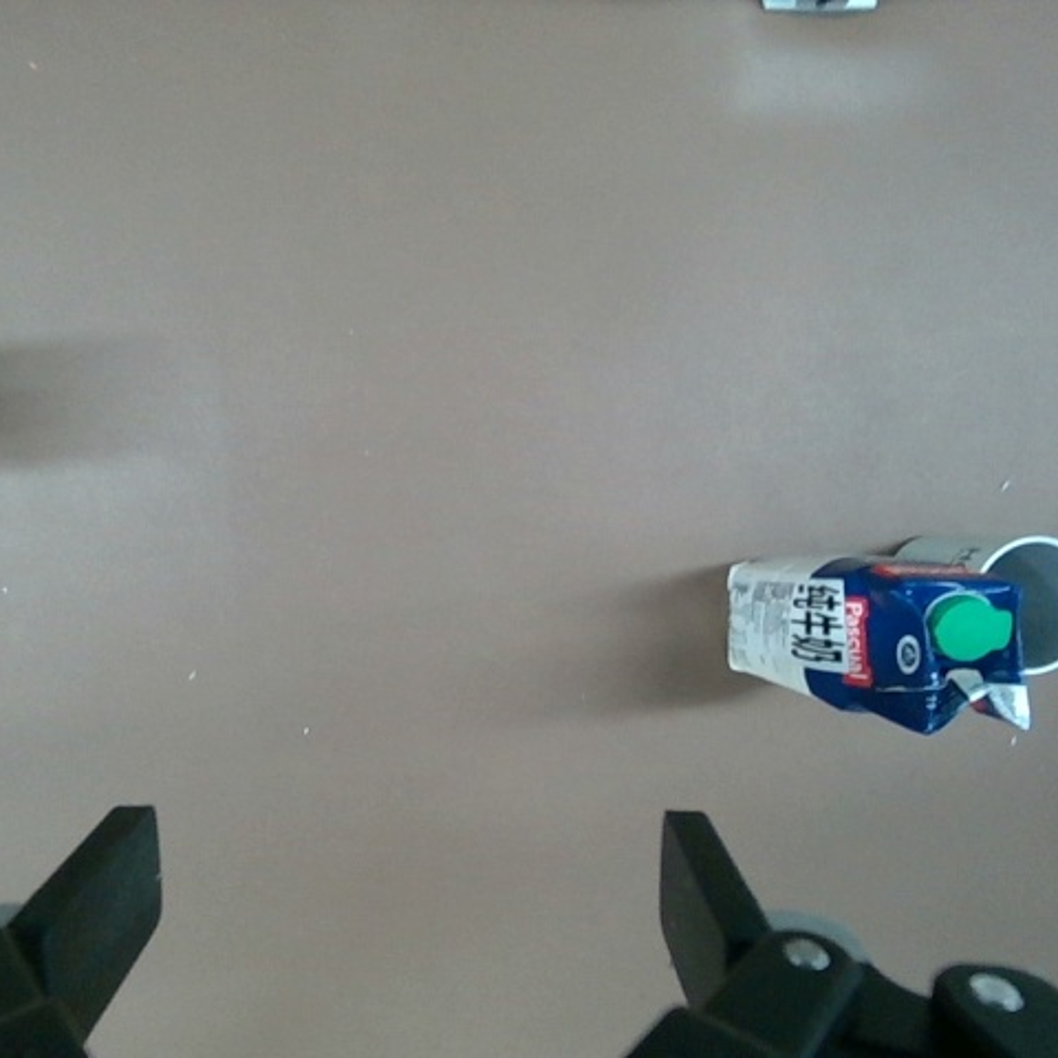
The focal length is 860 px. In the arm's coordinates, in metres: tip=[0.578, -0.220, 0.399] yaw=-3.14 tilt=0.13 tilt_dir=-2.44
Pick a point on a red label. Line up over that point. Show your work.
Red label: at (856, 607)
Where the gripper would land: (389, 630)
Offset right in the picture ≈ 0.242 m
Offset up in the picture ≈ 0.021 m
Picture right, in the arm's axes = (cos(yaw), sin(yaw)) = (cos(-3.14), sin(-3.14)) = (-1.000, -0.002)
Picture up, in the arm's axes = (-sin(yaw), cos(yaw)) = (0.002, -1.000)
Move = offset right × picture right + offset up × picture up = 0.242 × (-1.000, -0.002) + 0.021 × (0.002, -1.000) = (-0.242, -0.021) m
Target = tip + move = (0.578, -0.220) + (-0.242, -0.021) = (0.336, -0.241) m
Distance to move = √((-0.242)² + (-0.021)²) = 0.243 m
Lined up already (within 0.02 m)? 0.243 ≥ 0.02, so no
